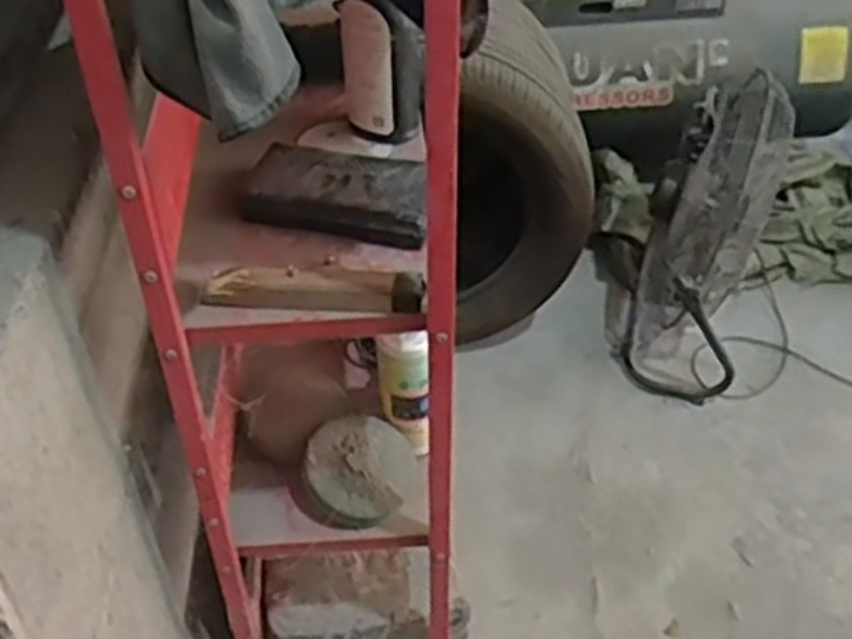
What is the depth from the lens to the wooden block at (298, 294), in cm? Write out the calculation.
Opposite edges: (206, 284), (423, 294)
Actual size across the line of sight ~ 22.7 cm
Size in the image = sqrt((423 - 206)**2 + (294 - 284)**2) = 217 px
Focal length ~ 960 px
Depth = focal length * actual size / size in the image = 960 * 22.7 / 217 = 100.4 cm
